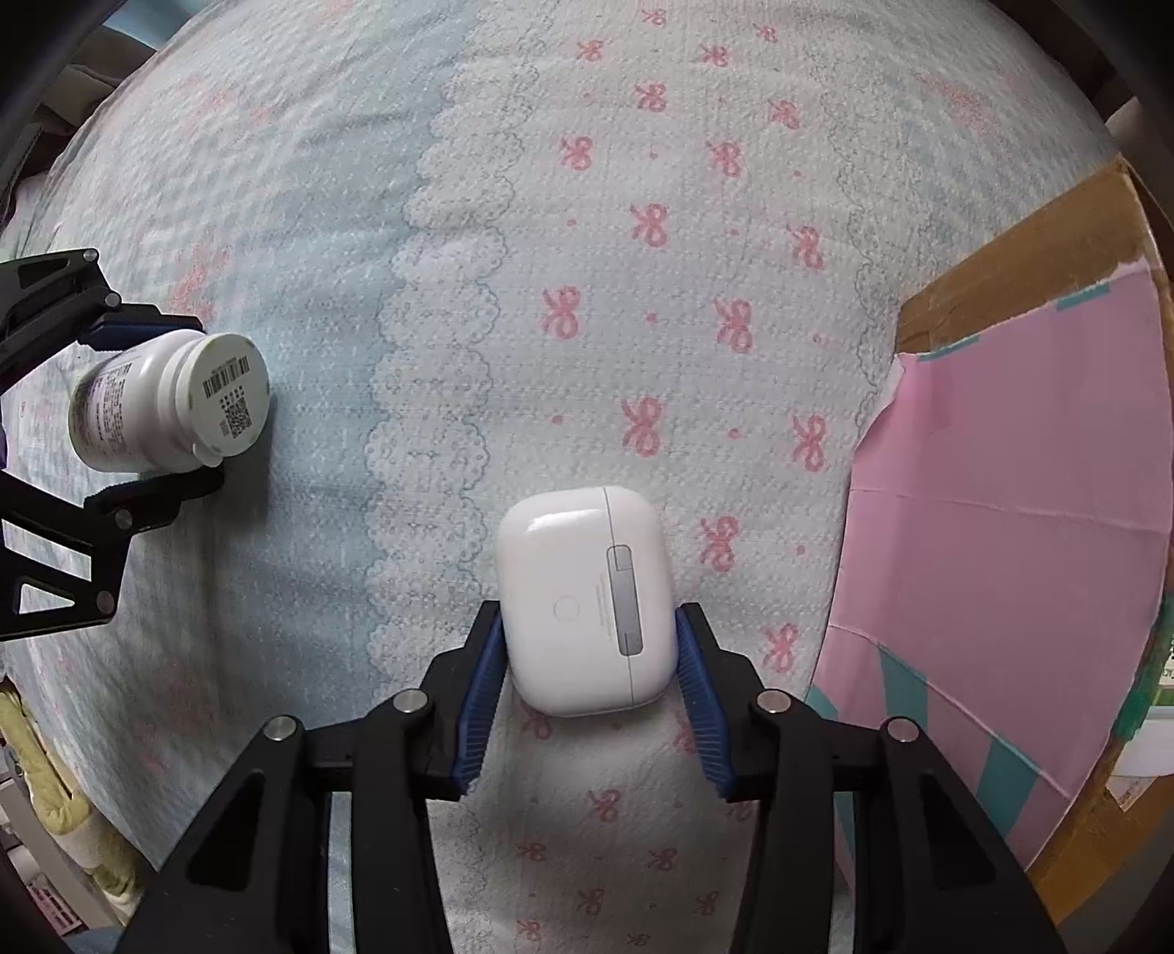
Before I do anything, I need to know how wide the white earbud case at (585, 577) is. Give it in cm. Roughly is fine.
~4 centimetres
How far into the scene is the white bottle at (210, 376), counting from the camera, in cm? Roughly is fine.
~9 centimetres
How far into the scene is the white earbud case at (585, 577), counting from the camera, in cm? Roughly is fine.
~10 centimetres
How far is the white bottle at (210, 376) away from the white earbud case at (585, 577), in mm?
~121 millimetres
